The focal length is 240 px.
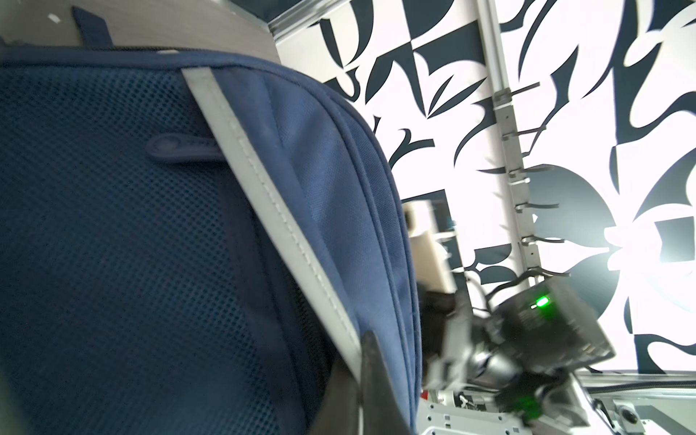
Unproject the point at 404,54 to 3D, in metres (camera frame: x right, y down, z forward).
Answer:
(0.112, -0.334, 0.562)

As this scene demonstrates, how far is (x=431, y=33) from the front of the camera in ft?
1.757

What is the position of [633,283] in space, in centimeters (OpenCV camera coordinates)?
(62.0, 15.5, 54.2)

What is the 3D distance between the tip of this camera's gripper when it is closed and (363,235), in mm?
41

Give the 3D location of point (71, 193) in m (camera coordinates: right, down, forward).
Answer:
(-0.084, -0.004, 0.072)

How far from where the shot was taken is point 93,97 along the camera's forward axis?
2.95 inches

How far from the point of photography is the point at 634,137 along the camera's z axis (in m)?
0.478

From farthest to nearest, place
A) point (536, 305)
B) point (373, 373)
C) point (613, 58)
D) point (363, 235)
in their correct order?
point (613, 58), point (536, 305), point (363, 235), point (373, 373)

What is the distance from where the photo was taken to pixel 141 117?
78mm

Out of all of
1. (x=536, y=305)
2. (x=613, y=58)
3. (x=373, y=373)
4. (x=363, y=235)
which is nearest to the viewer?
(x=373, y=373)

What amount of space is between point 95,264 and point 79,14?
0.330 metres

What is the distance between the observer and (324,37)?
0.601m

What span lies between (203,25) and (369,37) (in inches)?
13.71

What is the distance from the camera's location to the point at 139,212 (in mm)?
76

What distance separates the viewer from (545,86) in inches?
19.63

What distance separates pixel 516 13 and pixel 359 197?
24.00 inches

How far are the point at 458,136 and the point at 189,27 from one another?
543 millimetres

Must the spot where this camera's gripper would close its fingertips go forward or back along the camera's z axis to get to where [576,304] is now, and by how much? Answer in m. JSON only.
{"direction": "forward", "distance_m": 0.089}

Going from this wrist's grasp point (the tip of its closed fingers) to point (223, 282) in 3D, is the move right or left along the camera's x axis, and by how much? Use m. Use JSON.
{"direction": "left", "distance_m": 0.044}

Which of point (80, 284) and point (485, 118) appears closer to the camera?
point (80, 284)

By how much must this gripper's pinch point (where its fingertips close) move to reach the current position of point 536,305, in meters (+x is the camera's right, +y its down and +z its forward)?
(0.141, 0.019, 0.095)

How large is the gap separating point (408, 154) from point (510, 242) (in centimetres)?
32.3

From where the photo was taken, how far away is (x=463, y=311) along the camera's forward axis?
0.194 m

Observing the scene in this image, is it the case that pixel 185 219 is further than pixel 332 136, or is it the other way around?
pixel 332 136

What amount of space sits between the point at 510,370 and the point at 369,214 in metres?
0.218

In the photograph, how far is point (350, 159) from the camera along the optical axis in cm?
10.7
